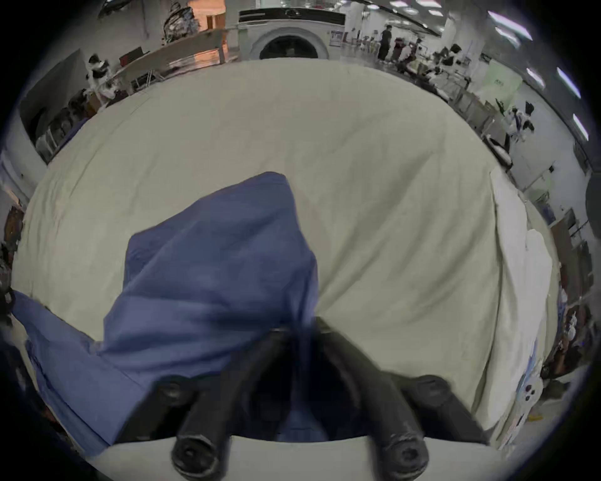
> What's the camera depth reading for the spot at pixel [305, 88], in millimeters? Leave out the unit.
237
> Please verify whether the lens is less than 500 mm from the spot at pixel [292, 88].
Yes
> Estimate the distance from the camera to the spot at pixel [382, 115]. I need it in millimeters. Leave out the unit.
226
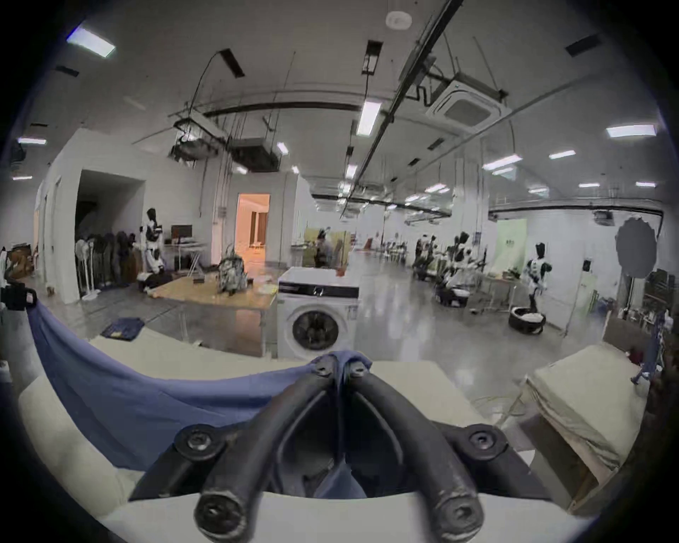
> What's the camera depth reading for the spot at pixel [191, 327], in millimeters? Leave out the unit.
2003
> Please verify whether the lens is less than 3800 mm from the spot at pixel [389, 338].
Yes
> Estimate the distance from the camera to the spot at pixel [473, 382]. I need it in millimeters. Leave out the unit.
1512
